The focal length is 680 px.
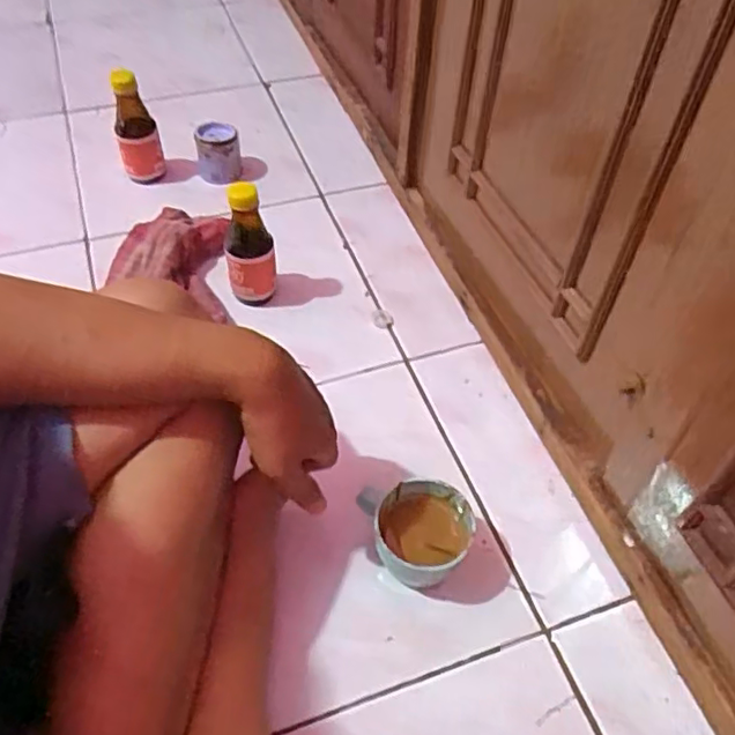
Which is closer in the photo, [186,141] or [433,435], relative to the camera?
[433,435]

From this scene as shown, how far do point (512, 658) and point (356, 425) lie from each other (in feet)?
0.845

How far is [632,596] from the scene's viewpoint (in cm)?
57.0

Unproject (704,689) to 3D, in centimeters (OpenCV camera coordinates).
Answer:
(25.9, 24.7, 52.1)

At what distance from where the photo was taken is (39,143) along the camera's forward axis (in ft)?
3.559

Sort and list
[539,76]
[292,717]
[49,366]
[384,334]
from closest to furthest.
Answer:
[49,366] < [292,717] < [384,334] < [539,76]

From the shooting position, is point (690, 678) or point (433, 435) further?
point (433, 435)

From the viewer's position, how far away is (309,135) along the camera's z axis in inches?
43.53

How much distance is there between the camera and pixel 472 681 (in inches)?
20.71

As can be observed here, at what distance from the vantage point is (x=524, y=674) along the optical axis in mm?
530

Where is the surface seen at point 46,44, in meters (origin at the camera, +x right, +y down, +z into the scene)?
(-0.652, -0.656, 1.377)

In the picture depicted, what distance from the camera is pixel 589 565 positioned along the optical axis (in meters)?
0.587

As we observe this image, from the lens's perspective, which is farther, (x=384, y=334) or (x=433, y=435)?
(x=384, y=334)

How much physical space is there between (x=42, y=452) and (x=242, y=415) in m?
0.127

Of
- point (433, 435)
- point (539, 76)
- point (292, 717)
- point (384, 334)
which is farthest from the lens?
point (539, 76)

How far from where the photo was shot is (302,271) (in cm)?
83.6

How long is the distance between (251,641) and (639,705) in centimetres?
30.1

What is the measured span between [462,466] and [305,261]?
33.8cm

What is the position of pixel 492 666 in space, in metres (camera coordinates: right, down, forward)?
(0.099, 0.235, 0.534)

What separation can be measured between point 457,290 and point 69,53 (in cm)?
104.5

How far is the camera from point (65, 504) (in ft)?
1.411

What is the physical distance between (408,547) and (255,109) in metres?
0.841

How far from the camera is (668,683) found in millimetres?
533
